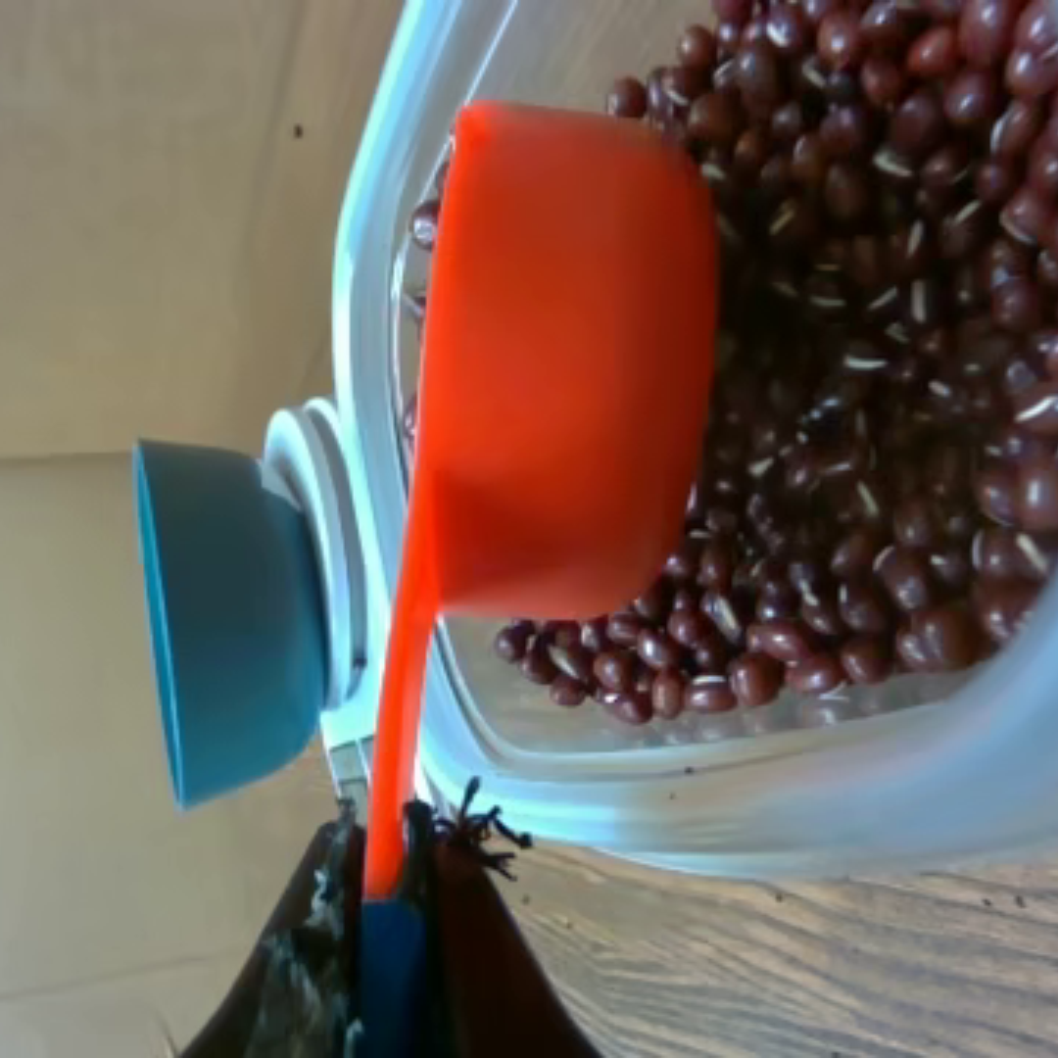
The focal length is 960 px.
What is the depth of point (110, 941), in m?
1.110
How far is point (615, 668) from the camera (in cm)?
14.4
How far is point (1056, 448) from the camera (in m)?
0.095
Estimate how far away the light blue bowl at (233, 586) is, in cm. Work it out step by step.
Actual size ≈ 13.8 cm
Edge pixels: (217, 451), (256, 778)
Apparent size = √((256 - 217)² + (778 - 451)²) = 329 px
Distance from the camera = focal length · actual size / apparent size = 960 · 13.8 / 329 = 40.3 cm
